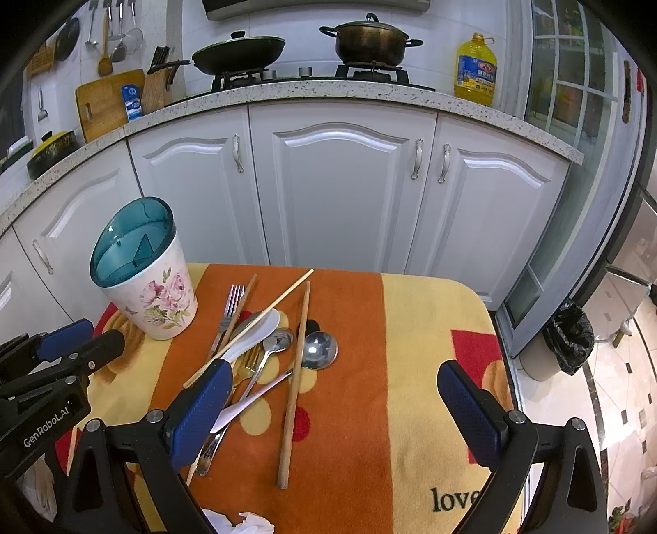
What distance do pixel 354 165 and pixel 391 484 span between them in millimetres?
619

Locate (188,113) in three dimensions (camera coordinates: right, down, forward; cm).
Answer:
(-36.0, -45.3, 44.6)

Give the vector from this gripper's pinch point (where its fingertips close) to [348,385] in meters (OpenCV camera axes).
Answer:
(0.017, 0.057, 0.114)

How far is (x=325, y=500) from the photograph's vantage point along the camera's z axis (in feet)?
0.53

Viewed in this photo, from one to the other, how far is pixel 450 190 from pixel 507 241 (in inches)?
10.97

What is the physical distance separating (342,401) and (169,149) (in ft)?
2.53

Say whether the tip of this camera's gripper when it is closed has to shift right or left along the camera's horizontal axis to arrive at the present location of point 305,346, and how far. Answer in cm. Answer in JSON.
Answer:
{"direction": "left", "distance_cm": 2.7}

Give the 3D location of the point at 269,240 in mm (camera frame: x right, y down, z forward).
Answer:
(-188, -162, 765)

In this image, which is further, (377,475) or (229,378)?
(377,475)

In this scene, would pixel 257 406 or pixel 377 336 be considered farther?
pixel 377 336

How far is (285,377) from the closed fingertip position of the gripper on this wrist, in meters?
0.13

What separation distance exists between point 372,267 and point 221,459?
70.4 cm

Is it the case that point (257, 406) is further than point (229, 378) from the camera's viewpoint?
Yes

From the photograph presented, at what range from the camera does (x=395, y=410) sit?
22.2 cm

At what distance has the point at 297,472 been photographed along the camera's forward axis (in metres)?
0.18

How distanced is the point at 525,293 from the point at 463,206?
47.2 centimetres

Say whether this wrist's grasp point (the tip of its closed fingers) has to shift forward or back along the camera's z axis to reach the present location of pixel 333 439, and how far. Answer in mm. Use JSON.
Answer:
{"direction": "forward", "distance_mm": 75}

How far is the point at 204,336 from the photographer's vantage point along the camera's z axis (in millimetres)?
279

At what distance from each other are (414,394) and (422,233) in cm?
55.3

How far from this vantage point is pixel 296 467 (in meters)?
0.18

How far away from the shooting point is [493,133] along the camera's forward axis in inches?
16.85

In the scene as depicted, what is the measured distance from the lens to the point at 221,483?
0.17m

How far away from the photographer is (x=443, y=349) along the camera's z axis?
0.882ft

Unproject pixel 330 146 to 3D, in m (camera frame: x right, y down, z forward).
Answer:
(0.000, -0.347, 0.532)

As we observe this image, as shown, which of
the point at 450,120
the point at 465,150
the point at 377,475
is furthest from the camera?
the point at 465,150

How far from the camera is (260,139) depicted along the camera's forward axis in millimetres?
529

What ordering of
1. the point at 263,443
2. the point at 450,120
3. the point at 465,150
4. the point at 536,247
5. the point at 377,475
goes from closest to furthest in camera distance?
the point at 377,475 → the point at 263,443 → the point at 450,120 → the point at 465,150 → the point at 536,247
